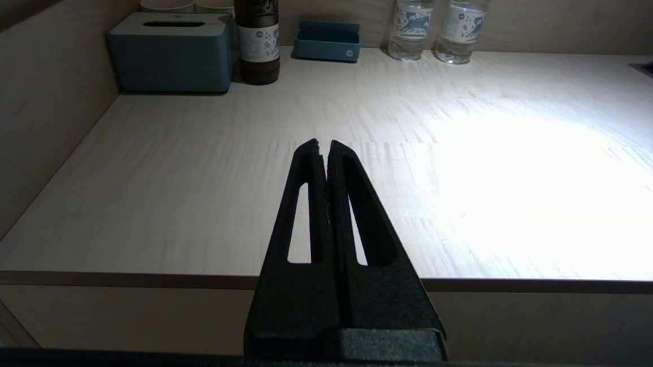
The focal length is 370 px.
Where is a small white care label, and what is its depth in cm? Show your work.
Pixel: (258, 38)
Endpoints: (240, 44), (279, 42)
Size in pixels = sqrt((279 - 240)^2 + (44 - 42)^2) = 39 px
Physical size: about 5.9 cm
Depth = focal length * physical size / size in pixels = 370 * 5.9 / 39 = 56.0 cm
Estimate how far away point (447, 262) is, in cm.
32.4
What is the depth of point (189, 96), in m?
0.554
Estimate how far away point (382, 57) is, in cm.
69.1
